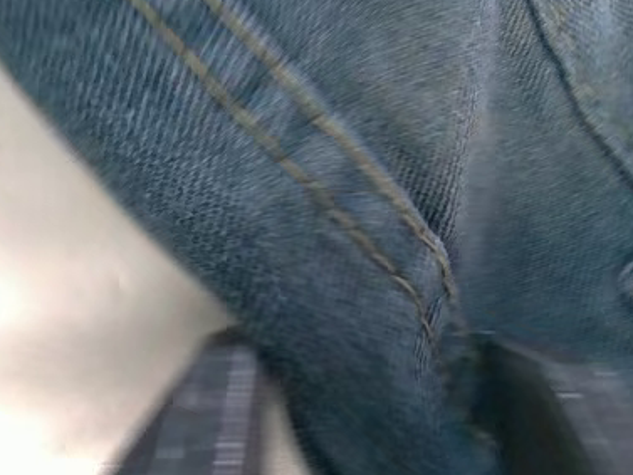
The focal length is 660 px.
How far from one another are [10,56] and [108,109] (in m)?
0.014

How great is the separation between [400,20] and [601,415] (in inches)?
2.21

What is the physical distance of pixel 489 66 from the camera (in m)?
0.099

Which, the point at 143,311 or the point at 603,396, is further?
the point at 143,311

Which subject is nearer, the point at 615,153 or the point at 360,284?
the point at 360,284

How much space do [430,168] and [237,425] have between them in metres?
0.045

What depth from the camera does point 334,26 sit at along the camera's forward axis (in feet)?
0.286

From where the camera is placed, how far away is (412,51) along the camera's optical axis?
91mm

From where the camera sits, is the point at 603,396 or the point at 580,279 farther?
the point at 580,279

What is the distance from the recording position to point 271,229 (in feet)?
0.266

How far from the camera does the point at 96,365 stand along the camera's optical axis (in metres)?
0.099

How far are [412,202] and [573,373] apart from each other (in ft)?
0.098

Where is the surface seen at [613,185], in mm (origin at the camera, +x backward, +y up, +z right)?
(-109, 9, 50)

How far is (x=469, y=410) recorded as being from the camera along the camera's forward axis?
92mm

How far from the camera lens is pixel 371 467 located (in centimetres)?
8.9

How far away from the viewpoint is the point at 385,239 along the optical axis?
0.084 meters

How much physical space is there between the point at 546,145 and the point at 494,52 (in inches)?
0.70

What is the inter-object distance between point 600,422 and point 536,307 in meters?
0.043

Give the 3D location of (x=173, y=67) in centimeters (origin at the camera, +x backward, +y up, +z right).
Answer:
(-7.8, 2.0, -1.7)

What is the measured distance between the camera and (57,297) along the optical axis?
9.6 cm

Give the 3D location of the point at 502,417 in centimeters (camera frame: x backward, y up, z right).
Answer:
(-8.3, -2.3, 2.4)
